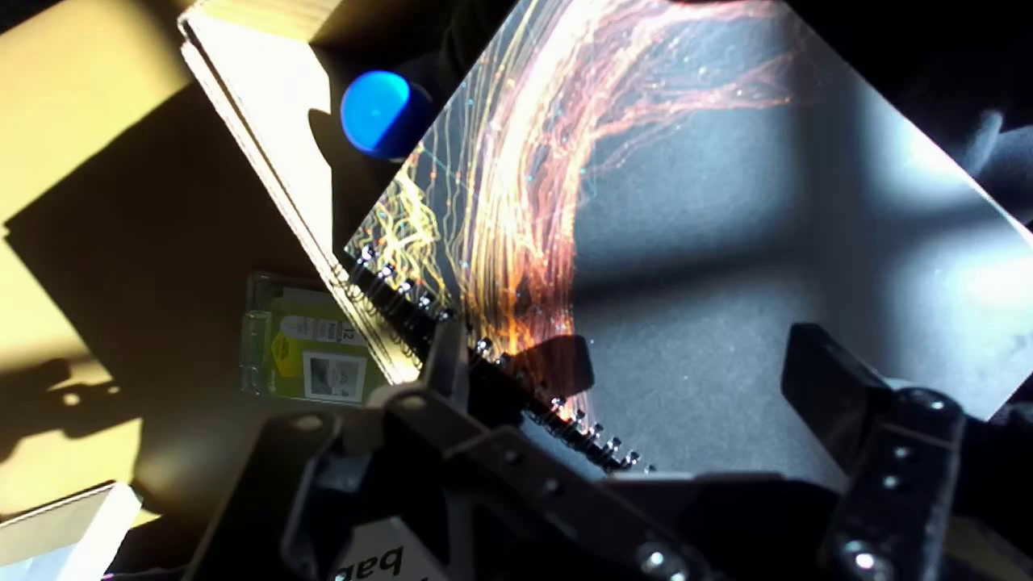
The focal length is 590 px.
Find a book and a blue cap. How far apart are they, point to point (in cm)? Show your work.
Book: at (668, 194), depth ~ 20.8 cm
Blue cap: at (385, 106), depth ~ 22.2 cm
Gap in the image plane ~ 10.9 cm
Depth gap = 22.2 - 20.8 = 1.4 cm
Distance = sqrt(gap in the image plane**2 + depth gap**2) = sqrt(10.9**2 + 1.4**2) = 11.0 cm
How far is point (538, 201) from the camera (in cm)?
20.8
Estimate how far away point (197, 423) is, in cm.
50.2
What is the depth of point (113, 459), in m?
0.520
